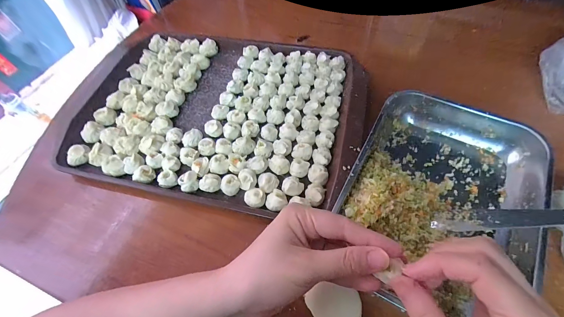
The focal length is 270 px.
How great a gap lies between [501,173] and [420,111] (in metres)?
0.121

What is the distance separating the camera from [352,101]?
0.369 meters

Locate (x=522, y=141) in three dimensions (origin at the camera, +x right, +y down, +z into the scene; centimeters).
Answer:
(28.7, -2.0, 31.7)

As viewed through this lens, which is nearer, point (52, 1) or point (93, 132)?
point (93, 132)

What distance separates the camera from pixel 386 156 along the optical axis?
1.131 feet

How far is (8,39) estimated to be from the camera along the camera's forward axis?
1.135m

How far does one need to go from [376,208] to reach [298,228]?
10.2 centimetres

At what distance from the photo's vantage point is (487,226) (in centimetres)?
26.7

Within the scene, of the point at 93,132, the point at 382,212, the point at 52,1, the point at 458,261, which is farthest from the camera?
the point at 52,1

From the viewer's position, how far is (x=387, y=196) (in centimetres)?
27.5

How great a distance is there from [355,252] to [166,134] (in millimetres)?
301

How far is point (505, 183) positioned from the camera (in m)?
0.316

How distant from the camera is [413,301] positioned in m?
0.175

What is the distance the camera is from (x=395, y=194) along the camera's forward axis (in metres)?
0.289

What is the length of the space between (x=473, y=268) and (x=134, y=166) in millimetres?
367

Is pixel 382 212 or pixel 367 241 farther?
pixel 382 212

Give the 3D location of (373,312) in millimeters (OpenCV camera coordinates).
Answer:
(90, 151, 260)

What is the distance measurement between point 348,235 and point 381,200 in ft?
0.276

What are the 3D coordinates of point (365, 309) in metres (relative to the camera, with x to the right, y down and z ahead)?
(0.083, 0.149, 0.262)

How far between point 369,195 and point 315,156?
8.9cm

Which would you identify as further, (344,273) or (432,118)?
(432,118)

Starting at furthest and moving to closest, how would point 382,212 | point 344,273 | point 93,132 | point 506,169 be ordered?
1. point 93,132
2. point 506,169
3. point 382,212
4. point 344,273

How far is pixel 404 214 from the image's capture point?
0.276 m
